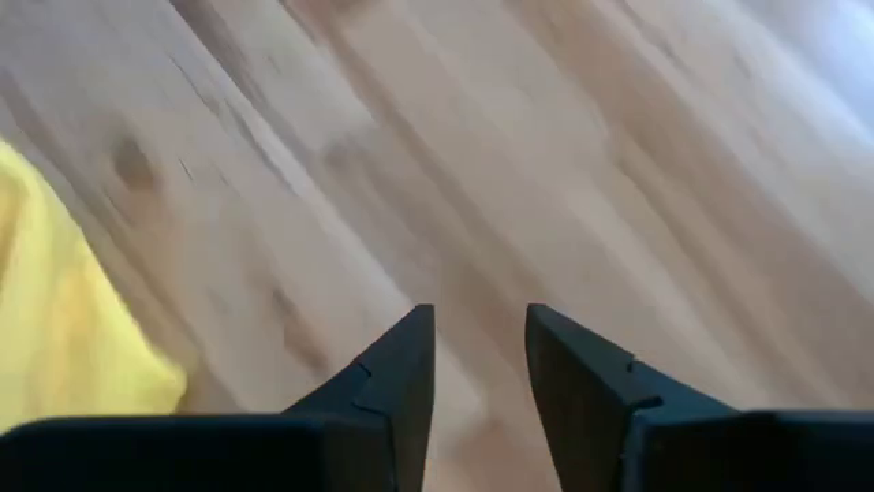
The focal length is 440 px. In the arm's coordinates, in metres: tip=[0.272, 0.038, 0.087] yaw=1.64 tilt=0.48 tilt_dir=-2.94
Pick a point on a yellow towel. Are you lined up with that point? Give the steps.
Yellow towel: pixel (83, 368)
Where the gripper would land: (482, 314)
Gap right in the image ≈ -0.166 m
Gap up in the image ≈ -0.022 m
Image right, in the arm's axes = (cos(yaw), sin(yaw)) = (cos(1.64), sin(1.64)) = (-0.069, 0.998)
Image up, in the arm's axes = (-sin(yaw), cos(yaw)) = (-0.998, -0.069)
Move = gap right · image right + gap up · image up = -0.166 · (-0.069, 0.998) + (-0.022) · (-0.998, -0.069) = (0.033, -0.164) m
New position = tip + move = (0.272, 0.038) + (0.033, -0.164) = (0.305, -0.126) m
Length of the move = √(0.033² + (-0.164)²) = 0.167 m
Lined up (within 0.02 m)? 0.167 ≥ 0.02, so no
